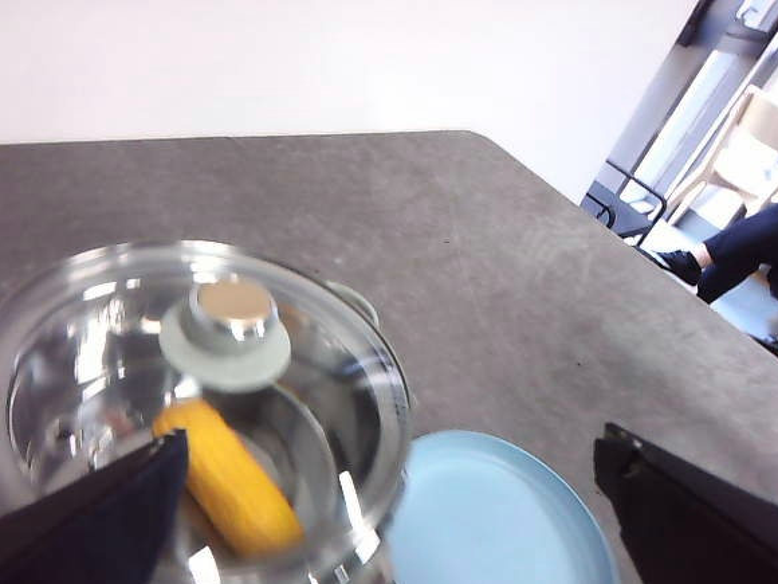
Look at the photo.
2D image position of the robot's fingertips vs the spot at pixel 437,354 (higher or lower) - lower
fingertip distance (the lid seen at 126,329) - 302 millimetres
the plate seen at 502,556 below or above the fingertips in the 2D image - below
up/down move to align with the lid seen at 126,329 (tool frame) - down 66 millimetres
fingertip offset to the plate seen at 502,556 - right 85 millimetres, down 269 millimetres and forward 272 millimetres
